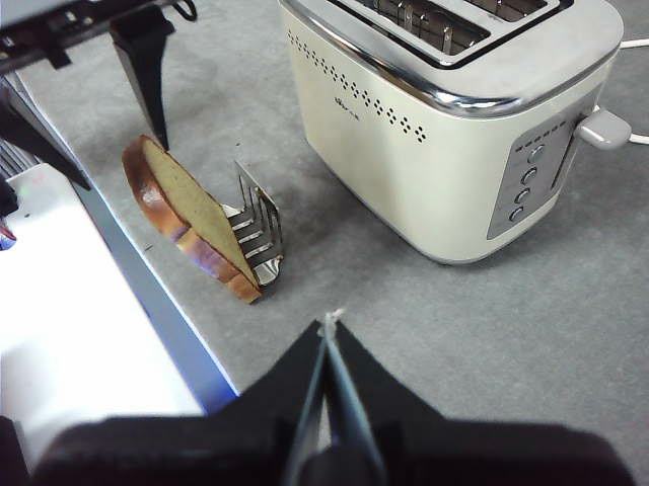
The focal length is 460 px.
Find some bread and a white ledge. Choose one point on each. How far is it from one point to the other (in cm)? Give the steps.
Bread: pixel (188, 217), depth ~ 31.3 cm
White ledge: pixel (71, 305), depth ~ 41.9 cm
Difference across the image ~ 15.8 cm
Depth difference = 41.9 - 31.3 = 10.6 cm
Distance = sqrt(difference across the image**2 + depth difference**2) = sqrt(15.8**2 + 10.6**2) = 19.0 cm
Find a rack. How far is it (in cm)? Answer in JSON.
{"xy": [259, 228], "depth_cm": 44.4}
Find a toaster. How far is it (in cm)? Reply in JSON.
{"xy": [446, 122], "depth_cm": 27.1}
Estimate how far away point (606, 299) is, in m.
0.369
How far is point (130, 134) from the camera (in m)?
0.554
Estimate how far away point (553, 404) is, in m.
0.329
